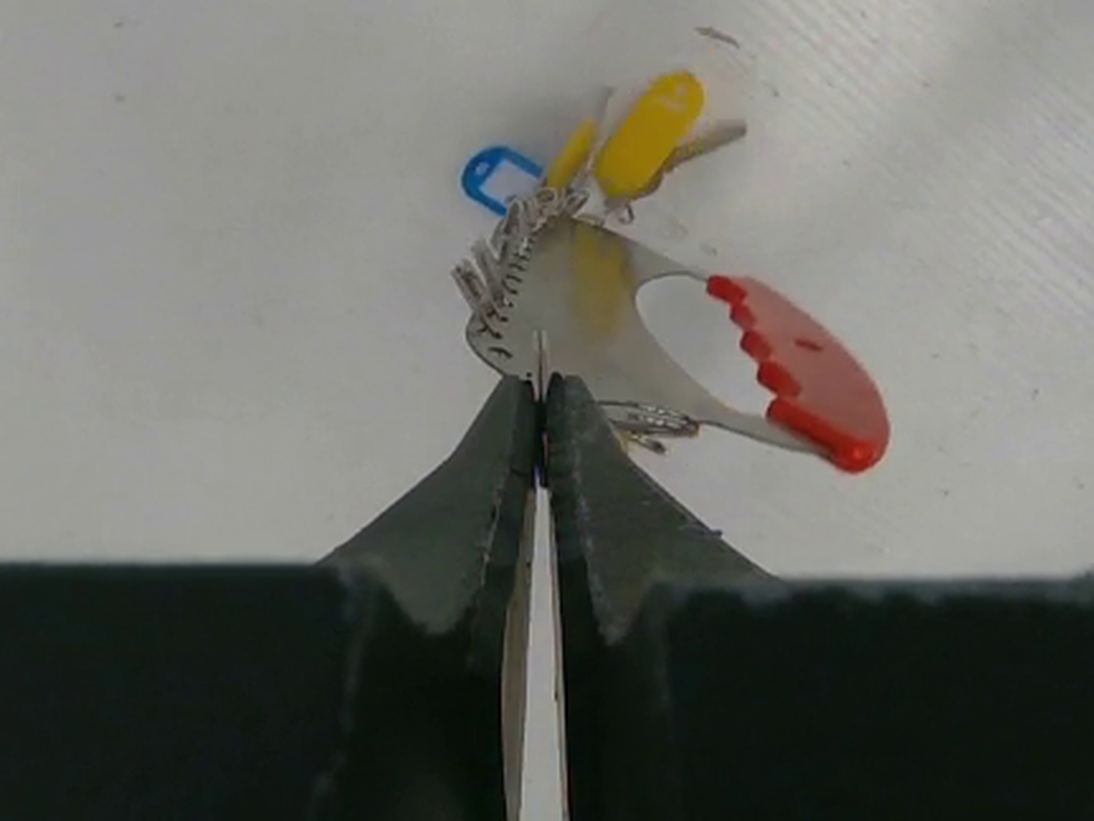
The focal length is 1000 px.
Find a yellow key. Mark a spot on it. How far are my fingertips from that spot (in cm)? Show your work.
Where the fingertips would meet: pixel (548, 389), depth ≈ 14.9 cm
Yellow key: pixel (639, 145), depth ≈ 33.2 cm
Ahead = object depth − fingertip depth = 33.2 − 14.9 = 18.3 cm
Right of the fingertips ≈ 3.0 cm
Down from the fingertips ≈ -5.9 cm
Distance = √(ahead² + right² + down²) = √(18.3² + 3.0² + (-5.9)²) = 19.5 cm
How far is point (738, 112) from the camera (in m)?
0.337
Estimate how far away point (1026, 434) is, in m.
0.346
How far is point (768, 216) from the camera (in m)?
0.343
